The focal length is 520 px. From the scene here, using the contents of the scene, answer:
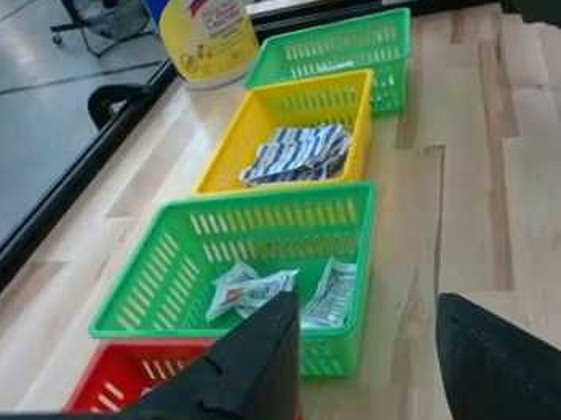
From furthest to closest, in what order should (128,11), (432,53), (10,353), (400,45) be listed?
(128,11), (432,53), (400,45), (10,353)

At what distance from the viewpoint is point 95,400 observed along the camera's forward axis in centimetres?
26.9

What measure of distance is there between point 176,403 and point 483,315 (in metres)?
0.056

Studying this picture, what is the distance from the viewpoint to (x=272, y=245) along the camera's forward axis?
362 mm

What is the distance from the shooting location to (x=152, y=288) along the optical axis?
34.1 cm

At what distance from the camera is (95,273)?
43.6cm

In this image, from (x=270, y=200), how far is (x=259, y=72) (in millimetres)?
224

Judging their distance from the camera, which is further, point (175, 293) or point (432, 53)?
point (432, 53)

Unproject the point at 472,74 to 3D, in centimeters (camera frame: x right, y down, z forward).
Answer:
(18.6, -13.2, 49.1)

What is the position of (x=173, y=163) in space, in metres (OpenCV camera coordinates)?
(-0.108, -0.047, 0.541)

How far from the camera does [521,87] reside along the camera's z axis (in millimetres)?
449

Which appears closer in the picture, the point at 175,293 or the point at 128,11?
the point at 175,293

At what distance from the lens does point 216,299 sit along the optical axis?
353 millimetres

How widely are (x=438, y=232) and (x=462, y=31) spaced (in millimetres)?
329

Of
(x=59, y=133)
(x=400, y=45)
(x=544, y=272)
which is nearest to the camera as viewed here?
(x=544, y=272)

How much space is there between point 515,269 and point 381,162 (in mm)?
158

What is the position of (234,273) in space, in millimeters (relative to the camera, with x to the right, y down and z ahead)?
(-32, 45, 366)

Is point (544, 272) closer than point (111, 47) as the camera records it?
Yes

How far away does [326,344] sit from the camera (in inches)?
9.83

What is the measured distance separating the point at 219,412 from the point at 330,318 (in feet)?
0.843

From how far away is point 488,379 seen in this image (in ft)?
0.251

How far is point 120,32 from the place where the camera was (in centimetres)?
377.5

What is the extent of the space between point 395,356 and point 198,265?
16.2 cm
